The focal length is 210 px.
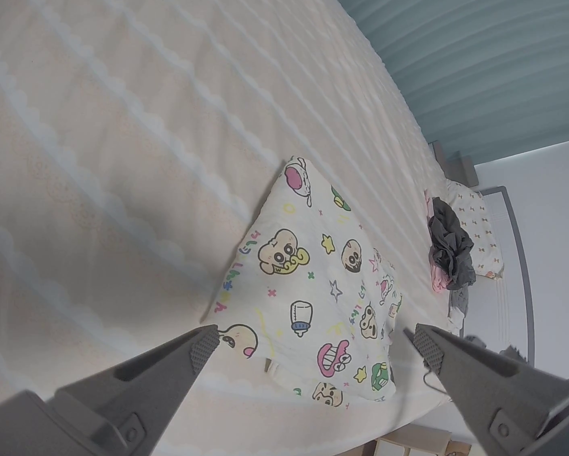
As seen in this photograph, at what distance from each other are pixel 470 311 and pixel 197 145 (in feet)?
4.890

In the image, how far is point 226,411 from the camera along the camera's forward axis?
0.513ft

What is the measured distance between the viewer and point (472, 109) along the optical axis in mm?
970

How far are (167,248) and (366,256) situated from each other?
23.5cm

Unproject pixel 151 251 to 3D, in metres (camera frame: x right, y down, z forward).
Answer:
(-0.105, 0.019, 0.154)

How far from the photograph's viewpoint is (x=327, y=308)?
8.14 inches

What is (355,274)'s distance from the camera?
24.5 cm

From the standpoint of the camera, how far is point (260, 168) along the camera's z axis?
238 millimetres

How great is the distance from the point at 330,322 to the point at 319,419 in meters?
0.155

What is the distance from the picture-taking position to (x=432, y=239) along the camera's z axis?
0.666 meters

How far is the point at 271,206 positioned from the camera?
0.208m

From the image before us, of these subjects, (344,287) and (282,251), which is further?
(344,287)

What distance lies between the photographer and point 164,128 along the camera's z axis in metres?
0.174

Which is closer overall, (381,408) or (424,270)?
(381,408)

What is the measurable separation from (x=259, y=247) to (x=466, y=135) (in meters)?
1.871

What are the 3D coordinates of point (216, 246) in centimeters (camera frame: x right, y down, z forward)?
(-6.2, 1.7, 19.0)

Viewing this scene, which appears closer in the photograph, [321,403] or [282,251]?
[282,251]

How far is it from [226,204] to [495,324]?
145.4 cm

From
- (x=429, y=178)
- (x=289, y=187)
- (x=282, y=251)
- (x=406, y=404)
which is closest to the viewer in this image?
(x=282, y=251)

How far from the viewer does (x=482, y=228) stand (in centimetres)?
99.1

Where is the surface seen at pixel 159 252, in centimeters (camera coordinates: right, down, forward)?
(-10.0, 2.0, 15.8)

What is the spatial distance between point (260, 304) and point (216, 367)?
0.236ft

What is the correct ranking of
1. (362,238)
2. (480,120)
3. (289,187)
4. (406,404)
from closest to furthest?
(289,187) → (362,238) → (406,404) → (480,120)
